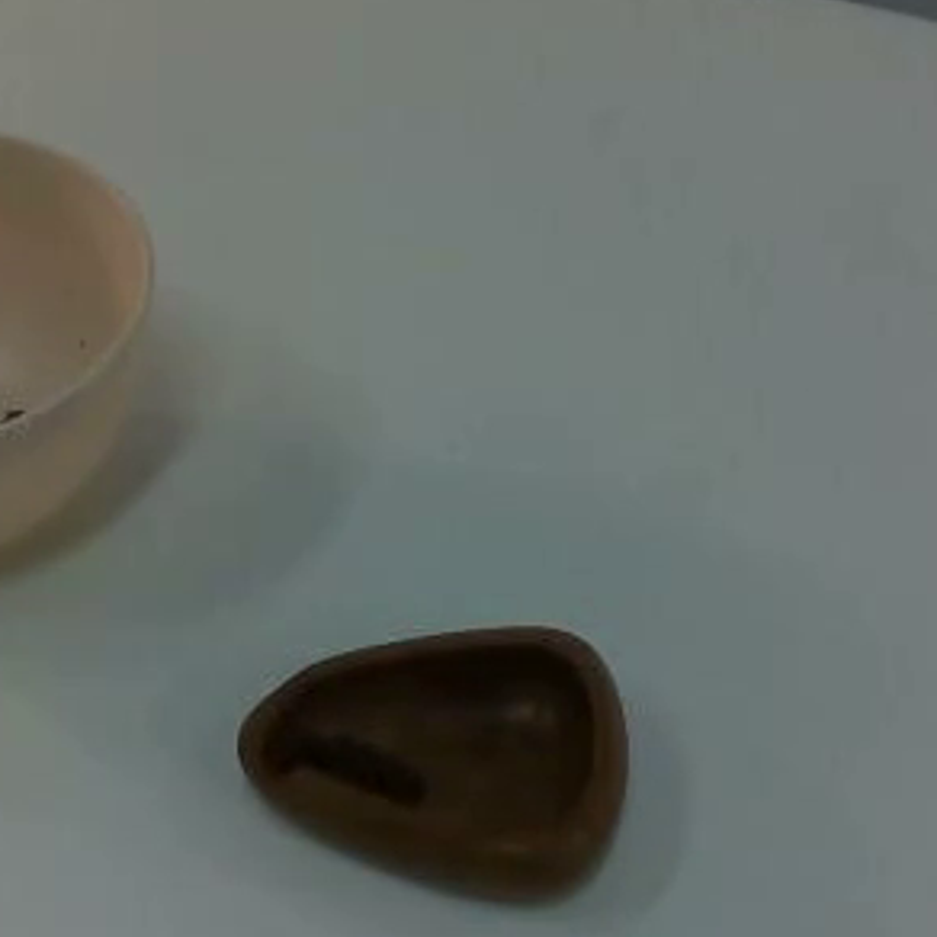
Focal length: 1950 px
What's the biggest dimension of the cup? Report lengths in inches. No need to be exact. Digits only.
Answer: 4
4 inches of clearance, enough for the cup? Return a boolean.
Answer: true
